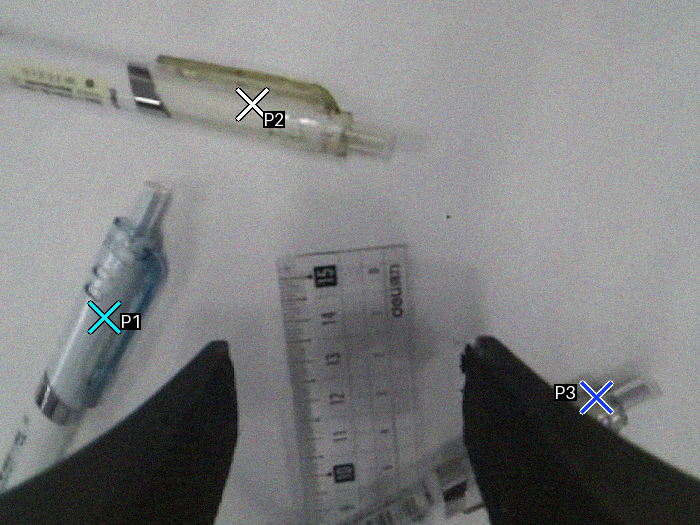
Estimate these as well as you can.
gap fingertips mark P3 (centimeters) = 6.8
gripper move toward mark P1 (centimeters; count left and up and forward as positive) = [5.8, 0.2, 1.3]
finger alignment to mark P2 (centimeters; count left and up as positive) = [2.1, 5.0]
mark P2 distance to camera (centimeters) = 12.5
